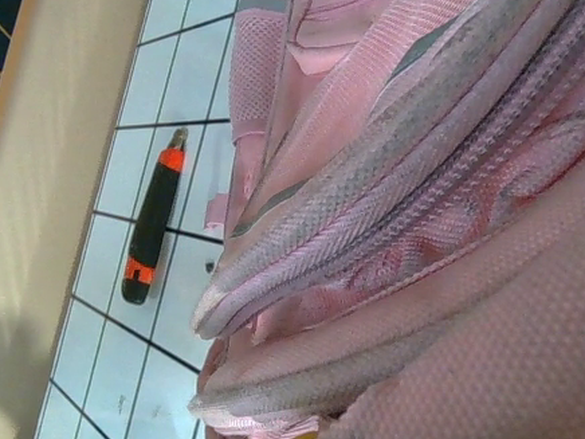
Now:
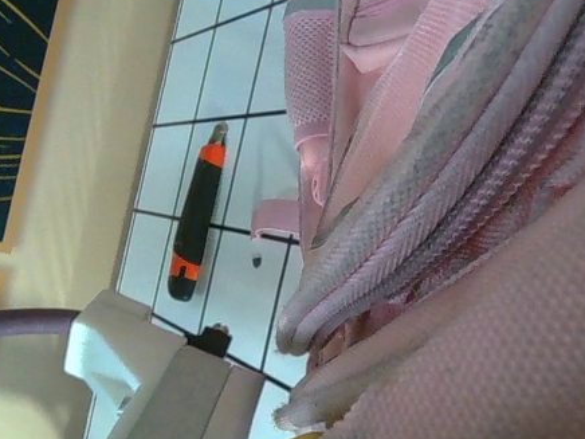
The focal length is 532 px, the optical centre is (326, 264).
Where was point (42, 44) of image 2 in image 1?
[4, 41]
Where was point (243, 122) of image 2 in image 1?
[202, 128]
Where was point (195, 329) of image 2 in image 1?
[147, 332]
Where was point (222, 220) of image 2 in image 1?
[178, 225]
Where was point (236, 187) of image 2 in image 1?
[193, 192]
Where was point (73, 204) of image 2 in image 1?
[31, 204]
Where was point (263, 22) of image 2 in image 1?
[226, 28]
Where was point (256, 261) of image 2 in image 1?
[209, 266]
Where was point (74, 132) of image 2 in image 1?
[35, 131]
